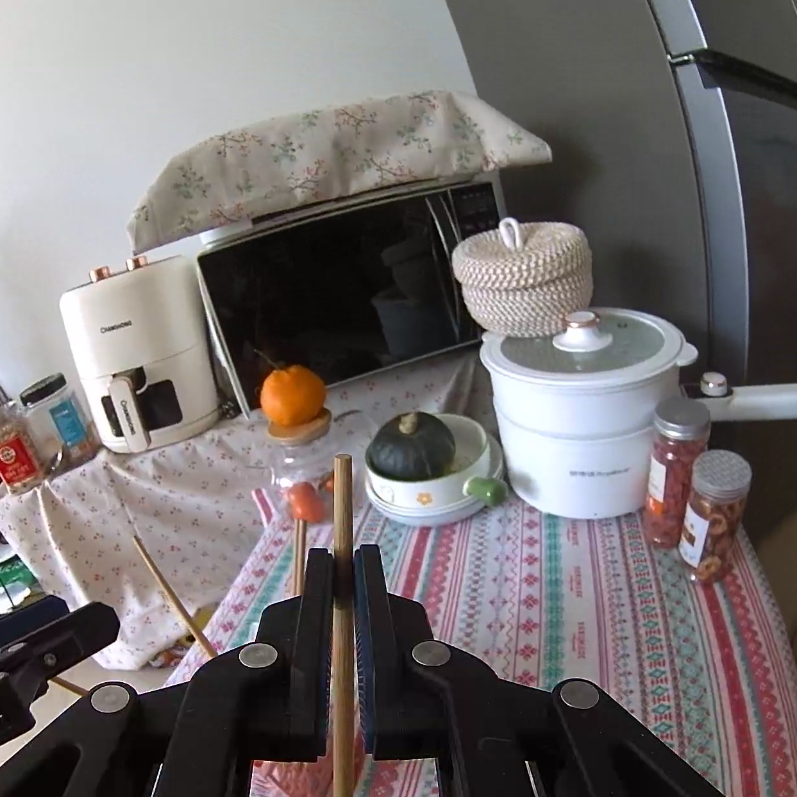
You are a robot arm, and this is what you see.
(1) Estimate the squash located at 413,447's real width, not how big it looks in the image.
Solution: 0.104 m
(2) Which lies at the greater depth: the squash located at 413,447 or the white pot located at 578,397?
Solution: the squash
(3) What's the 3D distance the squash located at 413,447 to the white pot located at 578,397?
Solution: 0.199 m
